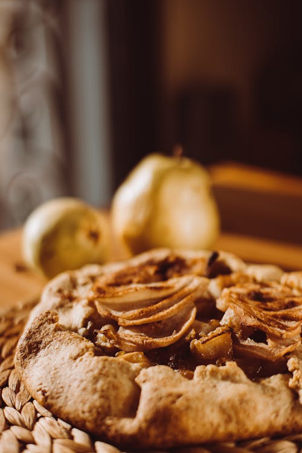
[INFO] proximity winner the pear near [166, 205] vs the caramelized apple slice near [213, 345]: the caramelized apple slice
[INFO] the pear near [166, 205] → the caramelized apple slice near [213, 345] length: 21 centimetres
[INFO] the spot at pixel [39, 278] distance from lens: 56 centimetres
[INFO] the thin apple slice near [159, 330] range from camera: 39 centimetres
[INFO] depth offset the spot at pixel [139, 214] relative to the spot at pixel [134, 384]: 21 centimetres
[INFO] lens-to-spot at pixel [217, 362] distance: 37 centimetres
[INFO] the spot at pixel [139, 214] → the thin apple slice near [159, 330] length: 19 centimetres
